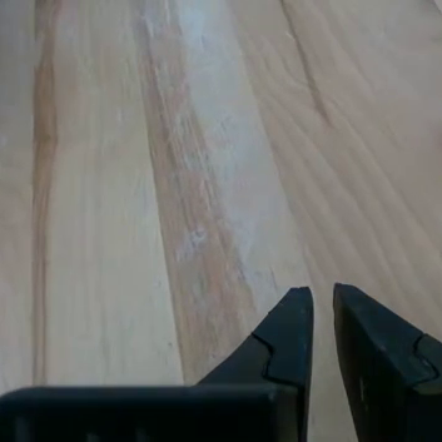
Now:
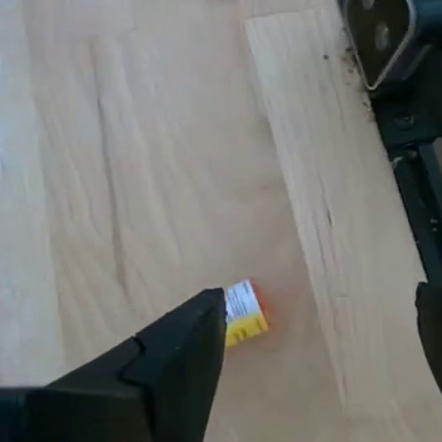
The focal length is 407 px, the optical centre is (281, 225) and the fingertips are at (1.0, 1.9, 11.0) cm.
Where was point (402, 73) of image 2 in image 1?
out of view
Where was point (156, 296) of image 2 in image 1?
[354, 118]
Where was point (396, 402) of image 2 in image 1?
out of view
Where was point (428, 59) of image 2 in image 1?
out of view
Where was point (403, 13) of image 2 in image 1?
out of view
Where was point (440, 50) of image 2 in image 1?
out of view
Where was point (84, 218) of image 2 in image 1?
[281, 73]
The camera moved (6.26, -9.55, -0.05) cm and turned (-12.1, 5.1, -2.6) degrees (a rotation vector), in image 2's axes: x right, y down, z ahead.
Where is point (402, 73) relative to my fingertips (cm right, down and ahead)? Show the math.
Match in image 1: out of view, so can't triangulate
Depth by eye ≈ 13.9 cm
Right of the camera = (x − centre x) × depth ÷ focal length = (402 − 281) × 13.9 ÷ 407 = 4.1 cm
Down from the camera = (y − centre y) × depth ÷ focal length = (73 − 225) × 13.9 ÷ 407 = -5.2 cm
Offset = (right, down, depth) − fingertips = (4.1, -5.2, 13.9) − (1.0, 1.9, 11.0) = (3.1, -7.1, 2.9) cm
Would the fingertips close on that exact spot? no
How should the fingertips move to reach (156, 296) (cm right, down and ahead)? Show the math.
Match in image 1: (354, 118)
Lens distortion: small
With the camera's turn undone = (354, 118) rotated by (12.1, -5.1, 2.6) degrees = (329, 24)
Disparity in y = 24 − 296 = -272 px
Pixels from centre = 24 − 225 = -201 px
Depth = (focal length × move down − pixels from centre × move ahead) ÷ disparity = (407 × (-9.55) − (-201) × (-0.05)) ÷ (-272) = (-3886.85 − 10.05) ÷ (-272) = -3896.9 ÷ (-272) = 14.3 cm
Right of the camera = (x − centre x) × depth ÷ focal length = (156 − 281) × 14.3 ÷ 407 = -4.4 cm
Down from the camera = (y − centre y) × depth ÷ focal length = (296 − 225) × 14.3 ÷ 407 = 2.5 cm
Offset = (right, down, depth) − fingertips = (-4.4, 2.5, 14.3) − (1.0, 1.9, 11.0) = (-5.4, 0.6, 3.3) cm
Would the fingertips close on that exact spot? no
